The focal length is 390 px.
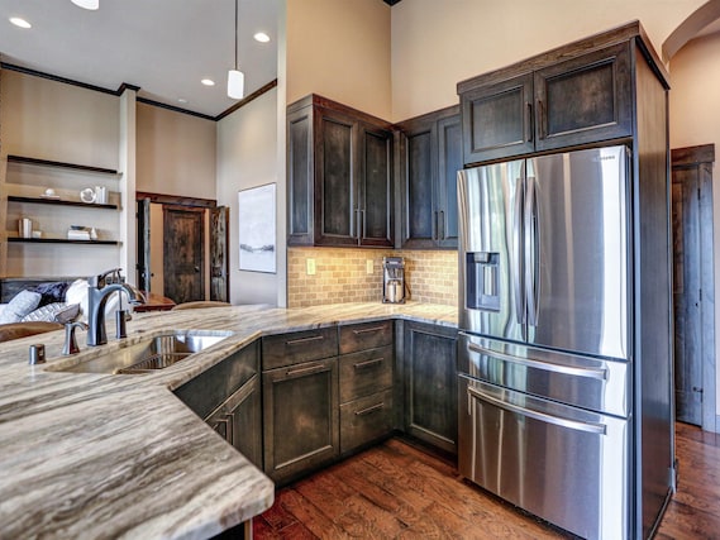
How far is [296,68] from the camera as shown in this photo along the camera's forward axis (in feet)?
9.99

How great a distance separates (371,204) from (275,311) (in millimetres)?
1172

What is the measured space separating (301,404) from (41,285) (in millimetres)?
4748

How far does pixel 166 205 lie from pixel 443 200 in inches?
200

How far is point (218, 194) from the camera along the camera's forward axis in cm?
679

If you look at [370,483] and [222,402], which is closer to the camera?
[222,402]

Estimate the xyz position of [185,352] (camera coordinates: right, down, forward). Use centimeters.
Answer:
(-94, 44, 203)

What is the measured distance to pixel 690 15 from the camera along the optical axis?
2.26 m

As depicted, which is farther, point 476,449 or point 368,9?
point 368,9

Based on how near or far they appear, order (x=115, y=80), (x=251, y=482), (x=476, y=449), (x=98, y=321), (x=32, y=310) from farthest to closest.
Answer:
(x=115, y=80)
(x=32, y=310)
(x=476, y=449)
(x=98, y=321)
(x=251, y=482)

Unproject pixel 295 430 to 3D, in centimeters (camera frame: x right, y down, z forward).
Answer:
(-39, 96, 231)

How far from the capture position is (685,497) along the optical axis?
2.30 metres

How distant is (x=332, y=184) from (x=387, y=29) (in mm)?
1975

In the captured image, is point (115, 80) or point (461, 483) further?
point (115, 80)

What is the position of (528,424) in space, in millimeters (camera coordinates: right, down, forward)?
(866, 798, 2046)

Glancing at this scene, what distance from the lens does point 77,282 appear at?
4623 mm

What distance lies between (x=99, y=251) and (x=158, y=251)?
0.88 meters

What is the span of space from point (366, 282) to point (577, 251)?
196cm

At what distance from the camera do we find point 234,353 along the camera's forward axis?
183 centimetres

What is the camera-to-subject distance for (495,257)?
87.8 inches

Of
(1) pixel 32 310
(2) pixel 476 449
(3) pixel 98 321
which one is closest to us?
(3) pixel 98 321

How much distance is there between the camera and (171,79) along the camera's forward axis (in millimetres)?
5344

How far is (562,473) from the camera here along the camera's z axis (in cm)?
194
